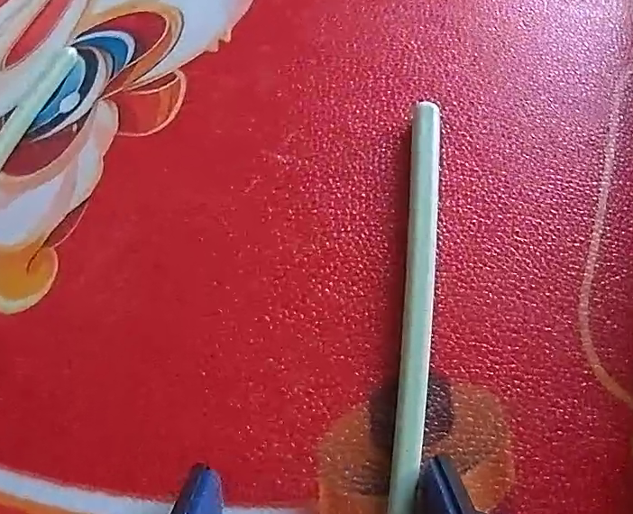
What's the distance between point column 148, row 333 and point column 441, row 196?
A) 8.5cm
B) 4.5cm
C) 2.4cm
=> A) 8.5cm
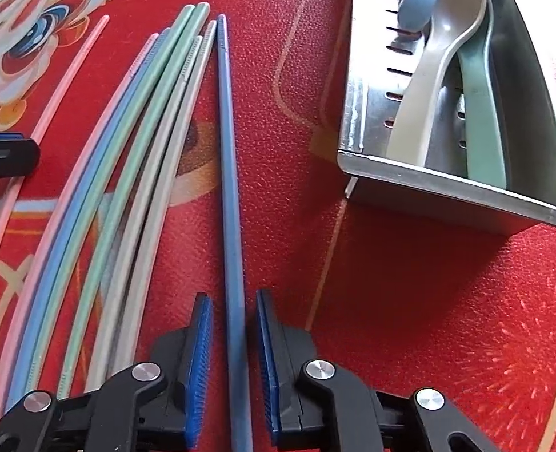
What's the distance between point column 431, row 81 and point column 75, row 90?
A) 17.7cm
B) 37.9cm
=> A) 17.7cm
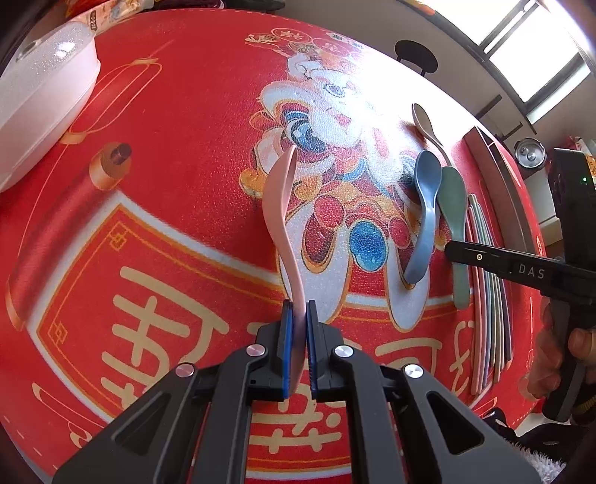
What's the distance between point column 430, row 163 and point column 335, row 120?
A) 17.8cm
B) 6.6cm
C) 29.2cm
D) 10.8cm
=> D) 10.8cm
